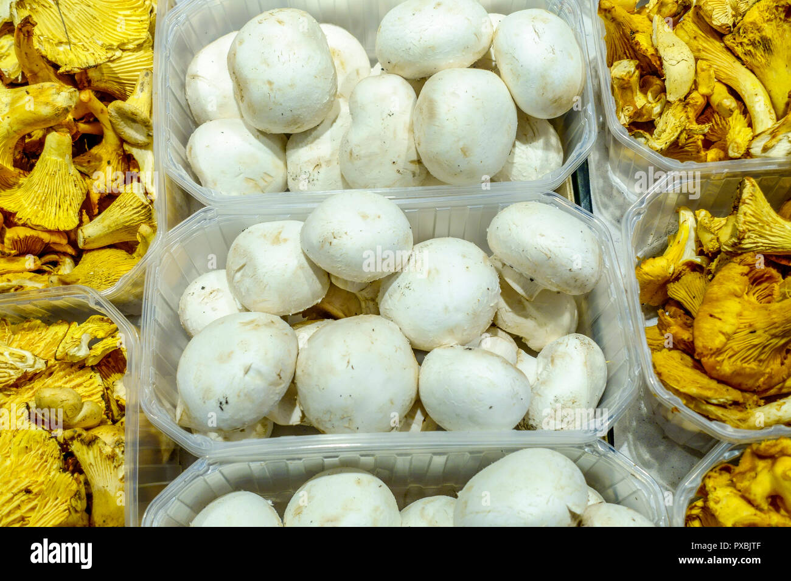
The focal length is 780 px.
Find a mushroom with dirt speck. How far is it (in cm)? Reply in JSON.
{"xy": [236, 371], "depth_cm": 28.6}
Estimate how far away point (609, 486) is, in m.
0.30
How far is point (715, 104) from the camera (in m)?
0.37
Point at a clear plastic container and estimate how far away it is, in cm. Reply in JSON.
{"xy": [395, 473], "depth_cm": 31.1}
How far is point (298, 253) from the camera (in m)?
0.31
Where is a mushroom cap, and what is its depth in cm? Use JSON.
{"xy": [524, 492], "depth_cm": 26.6}
